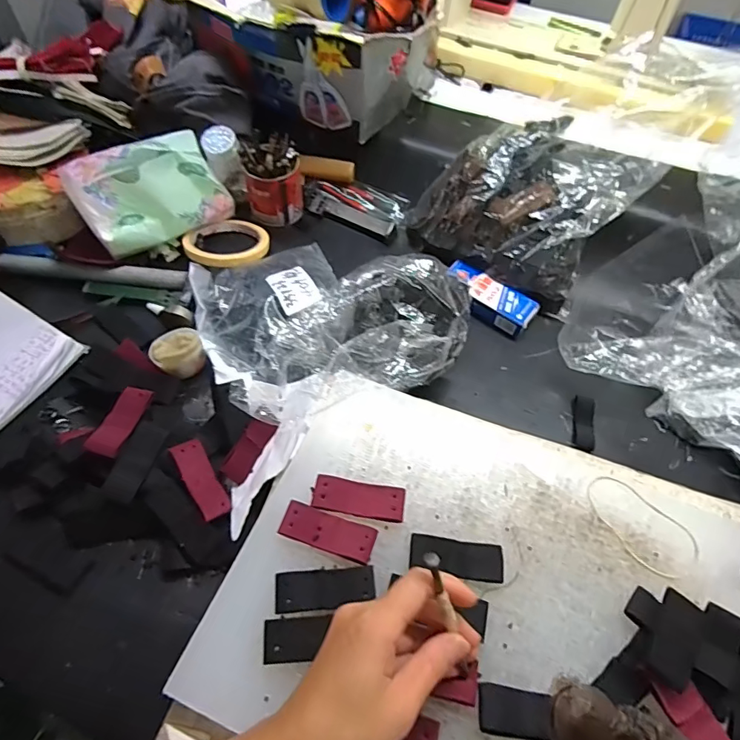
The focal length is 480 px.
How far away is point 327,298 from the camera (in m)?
0.467

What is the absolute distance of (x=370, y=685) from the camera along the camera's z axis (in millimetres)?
241

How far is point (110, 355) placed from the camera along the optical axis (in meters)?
0.452

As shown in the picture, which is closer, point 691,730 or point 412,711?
point 412,711

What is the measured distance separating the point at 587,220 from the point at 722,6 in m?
1.844

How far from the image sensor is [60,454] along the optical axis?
38.0 cm

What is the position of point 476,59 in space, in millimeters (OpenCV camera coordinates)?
(149, -434, 662)

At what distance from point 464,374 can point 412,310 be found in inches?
3.93

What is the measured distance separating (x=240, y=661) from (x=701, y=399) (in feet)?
1.479

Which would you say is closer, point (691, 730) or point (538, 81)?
point (691, 730)

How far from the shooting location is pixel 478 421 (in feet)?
1.350

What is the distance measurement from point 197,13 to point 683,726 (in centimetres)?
76.1

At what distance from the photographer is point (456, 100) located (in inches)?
24.98

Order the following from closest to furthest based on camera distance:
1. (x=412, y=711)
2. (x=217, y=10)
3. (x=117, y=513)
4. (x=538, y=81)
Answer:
(x=412, y=711), (x=117, y=513), (x=217, y=10), (x=538, y=81)

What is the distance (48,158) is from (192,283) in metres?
0.251

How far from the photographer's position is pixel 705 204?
1.703 ft

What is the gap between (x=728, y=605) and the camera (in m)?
0.326

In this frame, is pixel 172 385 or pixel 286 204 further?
pixel 286 204

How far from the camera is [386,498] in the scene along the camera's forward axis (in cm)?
35.4

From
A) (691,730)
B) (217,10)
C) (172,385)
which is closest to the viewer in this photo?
(691,730)

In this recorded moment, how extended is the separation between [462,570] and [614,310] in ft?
1.116

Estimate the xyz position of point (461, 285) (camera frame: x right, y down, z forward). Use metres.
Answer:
(0.097, -0.089, 0.501)

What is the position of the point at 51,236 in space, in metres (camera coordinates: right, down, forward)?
(-0.369, -0.154, 0.549)
